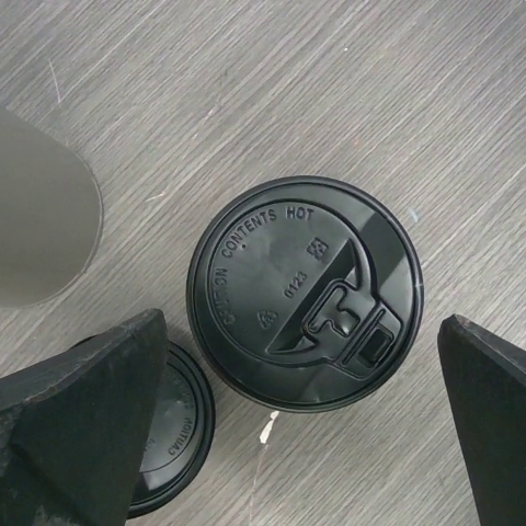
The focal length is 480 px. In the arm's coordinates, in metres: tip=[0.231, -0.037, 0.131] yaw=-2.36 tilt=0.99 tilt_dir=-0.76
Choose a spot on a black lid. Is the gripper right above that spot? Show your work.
Black lid: pixel (302, 295)
Spot straight below the gripper: (305, 326)
Gap right in the image ≈ -0.001 m
Gap up in the image ≈ 0.011 m
Image right, in the arm's axes = (cos(yaw), sin(yaw)) = (cos(-2.36), sin(-2.36)) = (-0.710, -0.704)
Image up, in the arm's axes = (-sin(yaw), cos(yaw)) = (0.704, -0.710)
Move = gap right × image right + gap up × image up = -0.001 × (-0.710, -0.704) + 0.011 × (0.704, -0.710) = (0.008, -0.007) m
Target = tip + move = (0.231, -0.037) + (0.008, -0.007) = (0.239, -0.044) m
Length of the move = √(0.008² + (-0.007)²) = 0.011 m
Lined up (within 0.02 m)? 0.011 < 0.02, so yes
